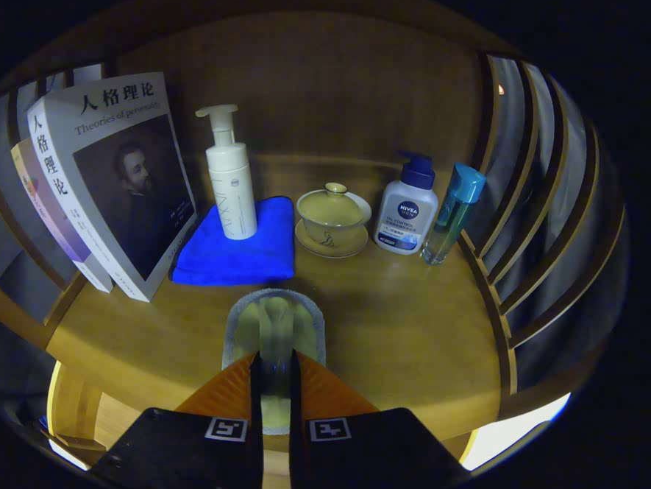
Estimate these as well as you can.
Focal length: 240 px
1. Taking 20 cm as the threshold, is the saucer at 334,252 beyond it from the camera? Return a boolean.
true
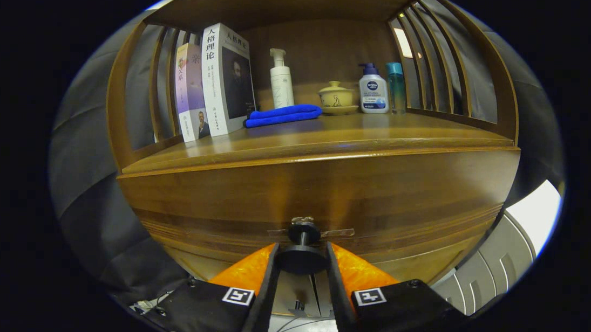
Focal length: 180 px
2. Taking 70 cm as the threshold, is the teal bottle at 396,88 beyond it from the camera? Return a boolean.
false
